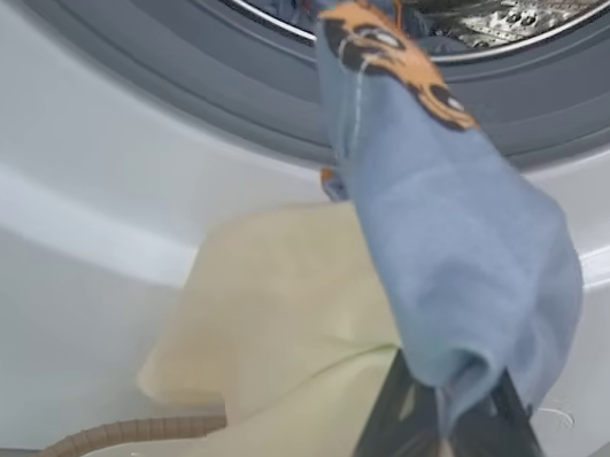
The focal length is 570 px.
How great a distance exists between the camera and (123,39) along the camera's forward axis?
7.96 inches

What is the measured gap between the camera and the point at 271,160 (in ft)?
0.781

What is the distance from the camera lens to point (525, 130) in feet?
0.697

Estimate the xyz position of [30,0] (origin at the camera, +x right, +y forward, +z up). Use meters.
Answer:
(-0.079, 0.193, 0.067)

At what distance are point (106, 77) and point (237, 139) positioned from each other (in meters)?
0.047

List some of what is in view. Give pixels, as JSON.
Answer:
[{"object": "cream cloth", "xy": [282, 328]}]

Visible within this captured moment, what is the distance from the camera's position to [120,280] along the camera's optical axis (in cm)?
27.6

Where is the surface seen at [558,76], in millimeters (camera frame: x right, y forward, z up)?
(98, 210, 61)

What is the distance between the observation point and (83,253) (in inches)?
10.39

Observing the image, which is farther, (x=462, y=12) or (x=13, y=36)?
(x=462, y=12)

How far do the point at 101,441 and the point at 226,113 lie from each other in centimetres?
16.9

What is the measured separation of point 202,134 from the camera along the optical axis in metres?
0.232

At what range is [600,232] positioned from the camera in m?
0.248

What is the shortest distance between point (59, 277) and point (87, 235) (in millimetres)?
30

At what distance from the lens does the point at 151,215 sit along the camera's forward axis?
261mm

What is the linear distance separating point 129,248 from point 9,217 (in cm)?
4.3

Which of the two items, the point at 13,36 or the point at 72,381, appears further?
the point at 72,381
